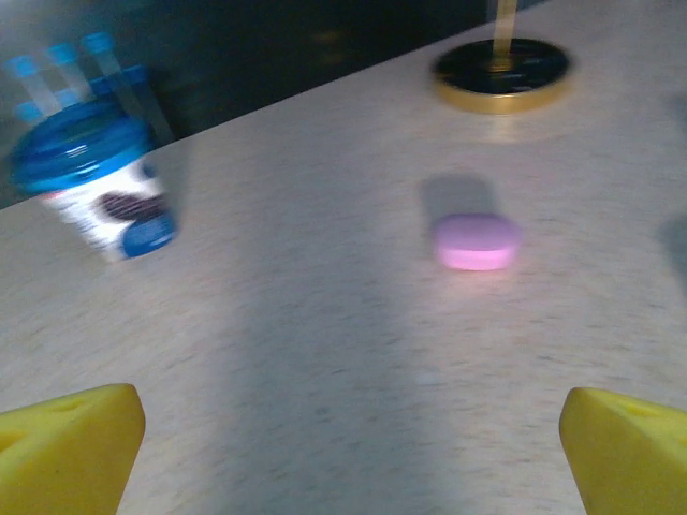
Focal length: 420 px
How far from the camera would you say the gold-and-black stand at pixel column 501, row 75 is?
17.9 in
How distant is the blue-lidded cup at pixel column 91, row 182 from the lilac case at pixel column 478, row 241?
11.0 in
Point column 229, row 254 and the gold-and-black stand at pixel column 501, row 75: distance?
13.7 in
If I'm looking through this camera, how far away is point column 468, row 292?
11.4 in
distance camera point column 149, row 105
18.9 in
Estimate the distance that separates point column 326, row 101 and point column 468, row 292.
13.2 in
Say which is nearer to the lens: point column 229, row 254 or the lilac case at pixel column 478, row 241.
the lilac case at pixel column 478, row 241
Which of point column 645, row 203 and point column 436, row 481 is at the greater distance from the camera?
point column 645, row 203
